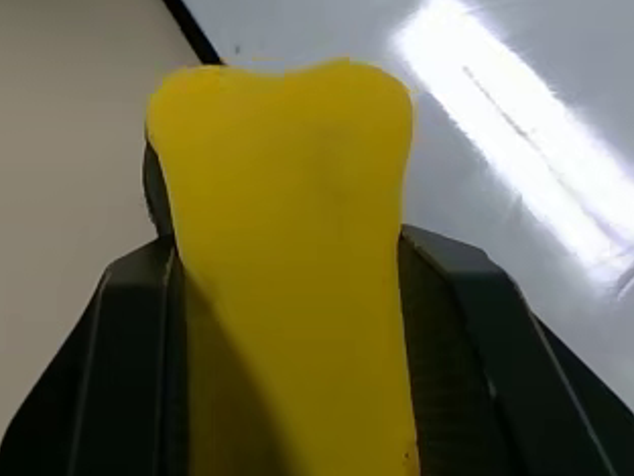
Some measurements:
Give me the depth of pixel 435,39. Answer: 7.1 inches
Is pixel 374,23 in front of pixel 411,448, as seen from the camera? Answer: no
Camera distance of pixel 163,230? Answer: 4.0 inches
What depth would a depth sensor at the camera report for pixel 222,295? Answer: 3.6 inches
